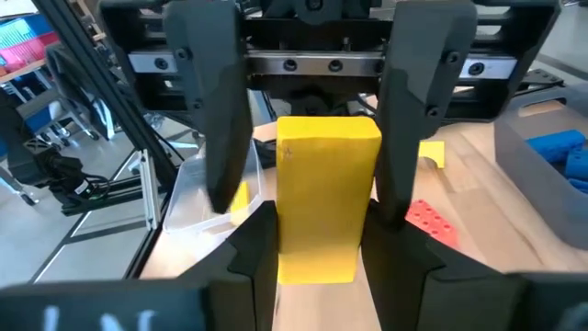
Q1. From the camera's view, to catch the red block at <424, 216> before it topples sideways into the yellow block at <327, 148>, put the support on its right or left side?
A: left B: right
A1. A: left

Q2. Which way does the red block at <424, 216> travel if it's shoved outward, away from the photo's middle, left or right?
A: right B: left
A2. A: right

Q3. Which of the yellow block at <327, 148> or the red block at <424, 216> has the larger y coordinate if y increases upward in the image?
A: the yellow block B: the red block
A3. A: the yellow block

